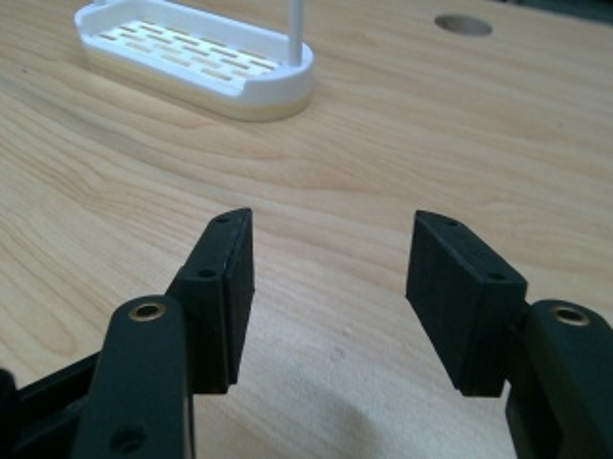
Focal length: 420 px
The range from the camera to the rack at <200, 58> is 25.8 cm.
The surface at <424, 196> lies at roughly 19.9 cm from the camera.
Between the surface at <426, 437> and the surface at <447, 268>, the nearer to the camera turns out to be the surface at <447, 268>.
The camera sees the surface at <345, 366> at a depth of 13.7 cm.
